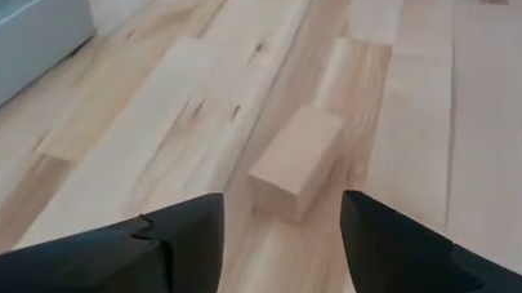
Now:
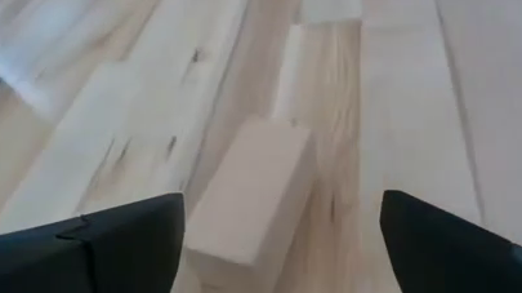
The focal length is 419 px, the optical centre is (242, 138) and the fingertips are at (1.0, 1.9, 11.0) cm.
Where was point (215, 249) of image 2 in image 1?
[273, 181]
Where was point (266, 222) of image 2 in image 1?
[308, 172]
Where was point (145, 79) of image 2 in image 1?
[217, 56]
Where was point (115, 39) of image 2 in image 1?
[193, 17]
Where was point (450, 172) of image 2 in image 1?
[432, 169]
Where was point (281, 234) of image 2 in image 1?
[314, 183]
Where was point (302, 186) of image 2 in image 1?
[330, 158]
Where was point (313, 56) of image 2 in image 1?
[351, 66]
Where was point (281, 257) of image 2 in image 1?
[310, 198]
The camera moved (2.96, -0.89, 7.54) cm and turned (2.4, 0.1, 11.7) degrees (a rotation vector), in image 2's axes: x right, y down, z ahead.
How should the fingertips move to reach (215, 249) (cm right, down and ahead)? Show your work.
Same point in image 1: (273, 181)
Lens distortion: small
Without the rotation = (273, 181) rotated by (-2.4, -0.1, -11.7) degrees = (282, 192)
Disparity in x = 282 − 215 = 67 px
Pixels from centre = 282 − 242 = 40 px
Depth = (focal length × move right − pixels from centre × move ahead) ÷ disparity = (419 × 2.96 − 40 × 7.54) ÷ 67 = (1240.24 − 301.6) ÷ 67 = 938.64 ÷ 67 = 14.0 cm
Right of the camera = (x − centre x) × depth ÷ focal length = (215 − 242) × 14.0 ÷ 419 = -0.9 cm
Down from the camera = (y − centre y) × depth ÷ focal length = (249 − 138) × 14.0 ÷ 419 = 3.7 cm
From the fingertips = (right, down, depth) − fingertips = (-0.9, 3.7, 14.0) − (1.0, 1.9, 11.0) = (-1.9, 1.8, 3.0) cm
Would the fingertips close on that exact spot? no
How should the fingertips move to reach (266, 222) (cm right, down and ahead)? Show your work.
Same point in image 1: (308, 172)
Lens distortion: small
Without the rotation = (308, 172) rotated by (-2.4, -0.1, -11.7) degrees = (315, 176)
Disparity in x = 315 − 266 = 49 px
Pixels from centre = 315 − 242 = 73 px
Depth = (focal length × move right − pixels from centre × move ahead) ÷ disparity = (419 × 2.96 − 73 × 7.54) ÷ 49 = (1240.24 − 550.42) ÷ 49 = 689.82 ÷ 49 = 14.1 cm
Right of the camera = (x − centre x) × depth ÷ focal length = (266 − 242) × 14.1 ÷ 419 = 0.8 cm
Down from the camera = (y − centre y) × depth ÷ focal length = (222 − 138) × 14.1 ÷ 419 = 2.8 cm
From the fingertips = (right, down, depth) − fingertips = (0.8, 2.8, 14.1) − (1.0, 1.9, 11.0) = (-0.2, 0.9, 3.1) cm
Would the fingertips close on that exact spot? no
